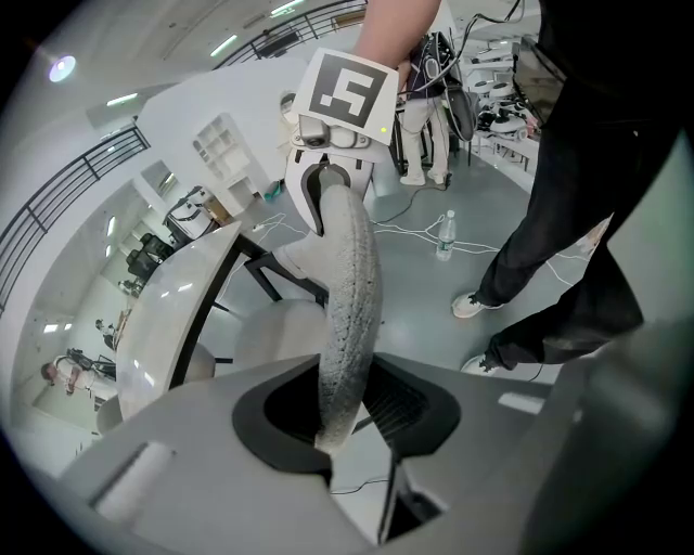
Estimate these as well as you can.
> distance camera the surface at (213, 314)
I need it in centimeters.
Roughly 142.1 centimeters
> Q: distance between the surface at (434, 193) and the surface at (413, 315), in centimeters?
Roughly 117.4 centimeters
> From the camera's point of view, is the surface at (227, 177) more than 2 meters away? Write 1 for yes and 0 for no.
1
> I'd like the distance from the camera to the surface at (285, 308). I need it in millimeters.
Roughly 512 millimeters
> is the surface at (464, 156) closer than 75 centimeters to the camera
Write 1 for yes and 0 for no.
0
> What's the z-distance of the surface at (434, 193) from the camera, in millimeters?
Roughly 1291 millimeters
